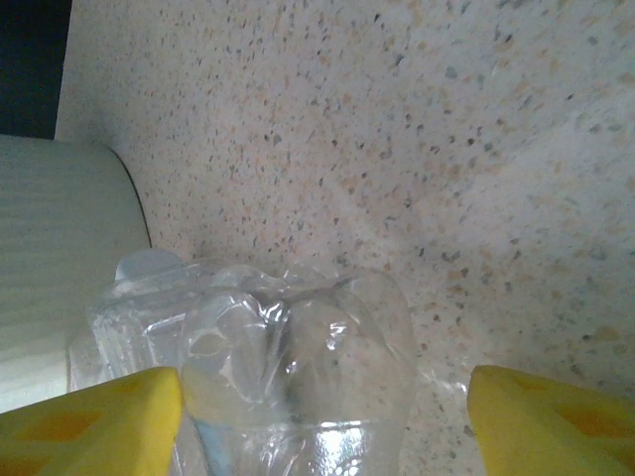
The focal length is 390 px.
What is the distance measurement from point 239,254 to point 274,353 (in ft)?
0.280

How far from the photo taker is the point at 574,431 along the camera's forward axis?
0.199ft

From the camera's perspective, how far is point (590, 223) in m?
0.080

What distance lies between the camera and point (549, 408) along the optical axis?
6.8 centimetres

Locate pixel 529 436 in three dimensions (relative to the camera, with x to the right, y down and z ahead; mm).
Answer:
(37, 35, 68)

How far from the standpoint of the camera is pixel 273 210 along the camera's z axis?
0.161 m

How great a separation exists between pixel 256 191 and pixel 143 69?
14.3cm

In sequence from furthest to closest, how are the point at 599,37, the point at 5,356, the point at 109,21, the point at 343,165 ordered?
the point at 109,21, the point at 5,356, the point at 343,165, the point at 599,37

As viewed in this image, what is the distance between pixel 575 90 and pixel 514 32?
0.020 m

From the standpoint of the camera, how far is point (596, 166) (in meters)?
0.078

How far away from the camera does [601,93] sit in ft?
0.250

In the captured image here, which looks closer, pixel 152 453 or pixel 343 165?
pixel 152 453

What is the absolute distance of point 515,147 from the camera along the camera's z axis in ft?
0.293

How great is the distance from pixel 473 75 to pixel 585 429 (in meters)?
0.080

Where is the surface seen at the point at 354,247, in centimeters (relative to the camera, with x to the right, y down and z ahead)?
(1.2, 0.2, 13.0)

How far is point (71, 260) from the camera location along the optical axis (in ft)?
0.773

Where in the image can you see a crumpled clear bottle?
(298, 347)

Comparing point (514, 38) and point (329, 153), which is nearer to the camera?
point (514, 38)
